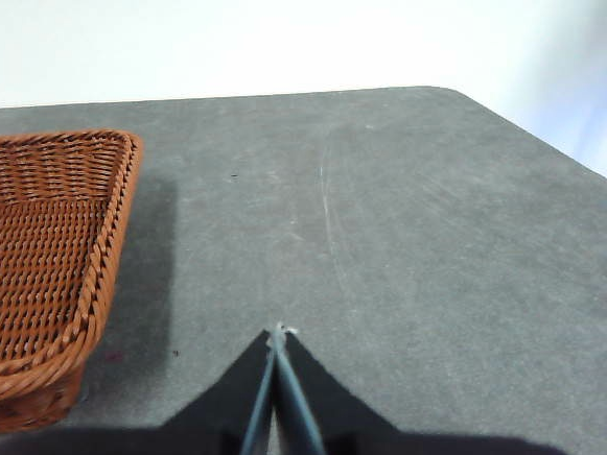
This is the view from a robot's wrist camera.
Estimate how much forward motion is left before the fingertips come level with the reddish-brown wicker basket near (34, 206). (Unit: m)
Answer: 0.279
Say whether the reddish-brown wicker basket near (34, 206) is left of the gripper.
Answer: yes
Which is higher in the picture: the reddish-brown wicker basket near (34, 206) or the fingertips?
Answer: the reddish-brown wicker basket near (34, 206)
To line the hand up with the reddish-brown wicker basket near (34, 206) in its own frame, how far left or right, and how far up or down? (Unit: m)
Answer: left by 0.211, down by 0.041
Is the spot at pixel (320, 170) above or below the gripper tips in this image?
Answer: above
